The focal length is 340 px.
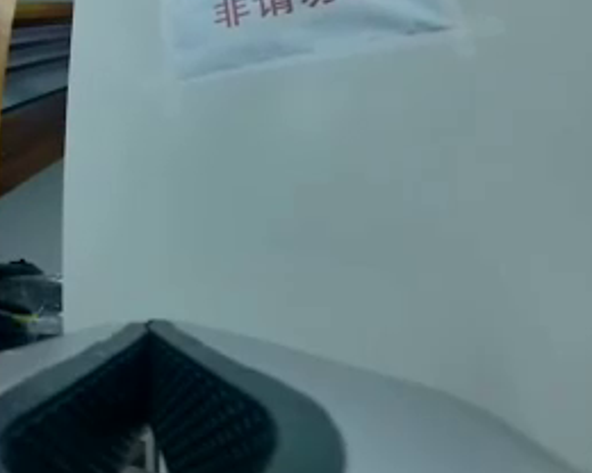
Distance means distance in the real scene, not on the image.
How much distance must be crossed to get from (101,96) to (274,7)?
0.738 feet

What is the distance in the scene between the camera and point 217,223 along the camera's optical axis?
1.068ft

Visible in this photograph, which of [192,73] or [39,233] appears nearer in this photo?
[192,73]

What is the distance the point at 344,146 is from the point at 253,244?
120mm

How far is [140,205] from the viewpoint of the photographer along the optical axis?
1.086ft

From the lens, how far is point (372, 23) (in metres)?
0.310

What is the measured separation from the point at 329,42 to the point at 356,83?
50 millimetres

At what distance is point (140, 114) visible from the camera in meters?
0.329

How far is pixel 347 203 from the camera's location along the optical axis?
1.041 ft

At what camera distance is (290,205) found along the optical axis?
32.0 centimetres

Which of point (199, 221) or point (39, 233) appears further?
point (39, 233)

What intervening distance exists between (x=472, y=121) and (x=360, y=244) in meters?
0.146

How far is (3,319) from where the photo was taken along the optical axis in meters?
0.774

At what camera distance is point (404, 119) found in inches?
12.28

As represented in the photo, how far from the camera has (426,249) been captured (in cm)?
31.4

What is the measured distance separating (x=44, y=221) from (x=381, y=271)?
87.91 inches

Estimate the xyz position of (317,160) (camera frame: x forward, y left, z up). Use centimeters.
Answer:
(31.8, -2.1, 6.7)

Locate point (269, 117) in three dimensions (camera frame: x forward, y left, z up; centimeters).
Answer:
(31.9, 2.0, 11.1)

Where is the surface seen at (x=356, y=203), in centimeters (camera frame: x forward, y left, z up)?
(31.7, -5.3, 2.8)

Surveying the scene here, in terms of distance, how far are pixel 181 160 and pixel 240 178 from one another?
2.54 inches
